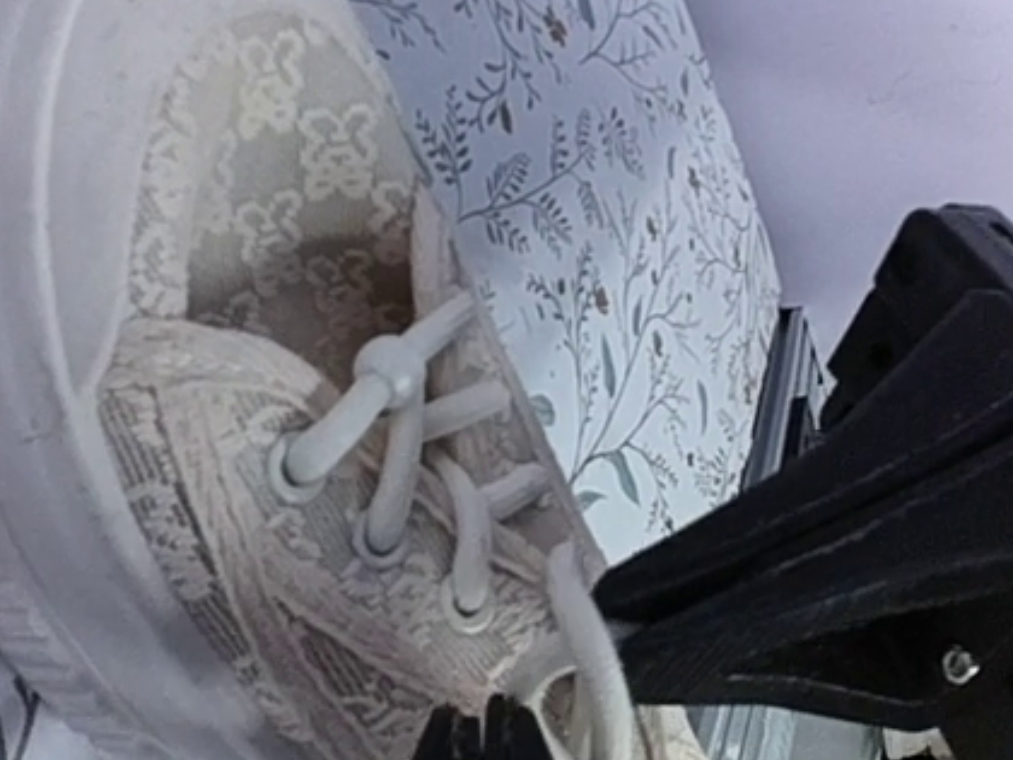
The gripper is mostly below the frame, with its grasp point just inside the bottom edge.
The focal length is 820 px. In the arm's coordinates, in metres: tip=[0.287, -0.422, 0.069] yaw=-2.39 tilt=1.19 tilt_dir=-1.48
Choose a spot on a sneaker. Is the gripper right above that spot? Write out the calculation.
Sneaker: at (227, 466)
Spot straight below the gripper: (482, 738)
Error right in the image ~ -0.029 m
Error up in the image ~ 0.032 m
Image right, in the arm's axes = (cos(yaw), sin(yaw)) = (cos(-2.39), sin(-2.39)) = (-0.731, -0.683)
Image up, in the arm's axes = (-sin(yaw), cos(yaw)) = (0.683, -0.731)
Move = error right * image right + error up * image up = -0.029 * (-0.731, -0.683) + 0.032 * (0.683, -0.731) = (0.043, -0.004) m
New position = tip + move = (0.287, -0.422) + (0.043, -0.004) = (0.330, -0.426) m
Distance to move = sqrt(0.043**2 + (-0.004)**2) = 0.043 m
Lined up (within 0.02 m)? 0.043 >= 0.02, so no
